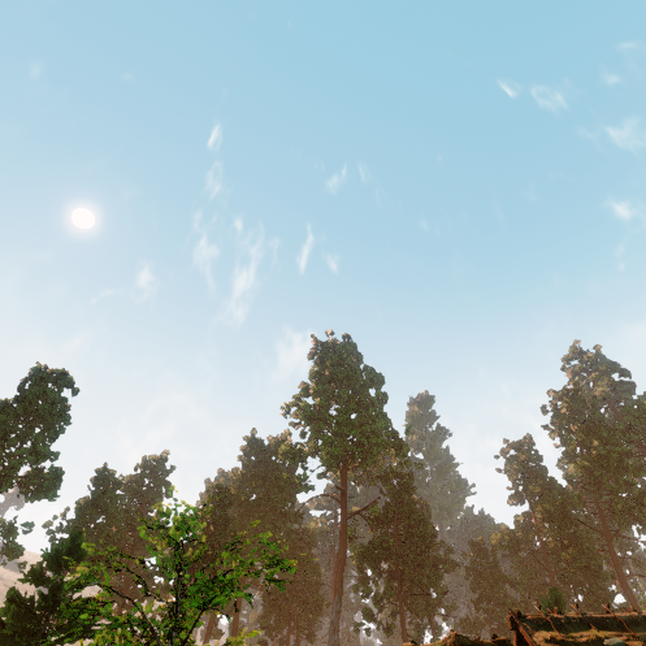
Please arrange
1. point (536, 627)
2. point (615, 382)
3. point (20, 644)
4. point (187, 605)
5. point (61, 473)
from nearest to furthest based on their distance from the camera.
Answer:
point (187, 605) < point (536, 627) < point (20, 644) < point (61, 473) < point (615, 382)

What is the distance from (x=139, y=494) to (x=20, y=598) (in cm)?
3213

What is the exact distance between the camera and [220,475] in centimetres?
7706

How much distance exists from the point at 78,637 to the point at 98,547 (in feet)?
79.5

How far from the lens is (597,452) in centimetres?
5357

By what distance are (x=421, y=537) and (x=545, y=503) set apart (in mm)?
19847

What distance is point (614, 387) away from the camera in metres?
68.5

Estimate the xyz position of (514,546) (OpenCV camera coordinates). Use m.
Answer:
(26.58, 31.11, 54.39)

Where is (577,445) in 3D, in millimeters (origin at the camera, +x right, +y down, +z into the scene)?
(36282, 17545, 55865)

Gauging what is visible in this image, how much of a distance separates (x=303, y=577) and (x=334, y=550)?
15.2m

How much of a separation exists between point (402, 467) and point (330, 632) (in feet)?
69.4

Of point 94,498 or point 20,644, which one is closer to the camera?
point 20,644

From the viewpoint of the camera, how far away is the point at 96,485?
5113cm

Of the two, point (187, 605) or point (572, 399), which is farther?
point (572, 399)

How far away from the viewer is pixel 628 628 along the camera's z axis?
1837cm

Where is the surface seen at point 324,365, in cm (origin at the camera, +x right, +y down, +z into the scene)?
(55, 733, 6746)

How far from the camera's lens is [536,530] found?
183ft

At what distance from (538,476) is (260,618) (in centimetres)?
4344

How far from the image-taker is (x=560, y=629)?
18.5m

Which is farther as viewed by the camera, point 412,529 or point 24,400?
point 412,529

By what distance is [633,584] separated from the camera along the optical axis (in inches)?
2197

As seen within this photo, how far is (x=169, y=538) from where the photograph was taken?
75.7 ft

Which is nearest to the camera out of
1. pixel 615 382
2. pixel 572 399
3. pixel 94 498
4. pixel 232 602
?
pixel 94 498
